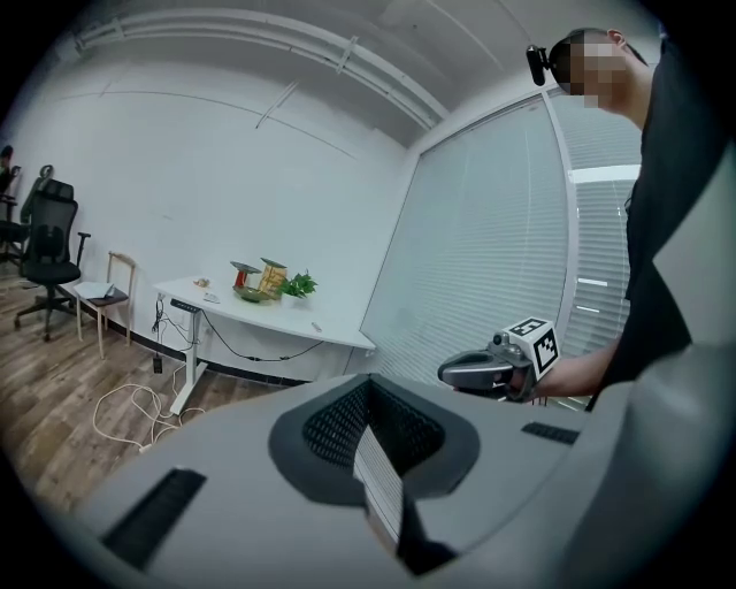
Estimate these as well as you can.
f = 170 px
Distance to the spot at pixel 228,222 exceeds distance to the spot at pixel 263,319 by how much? around 26.4 cm
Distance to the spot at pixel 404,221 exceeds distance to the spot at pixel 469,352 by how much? around 97.1 cm
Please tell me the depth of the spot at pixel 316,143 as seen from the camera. around 120.3 cm
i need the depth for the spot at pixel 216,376 around 104.0 cm
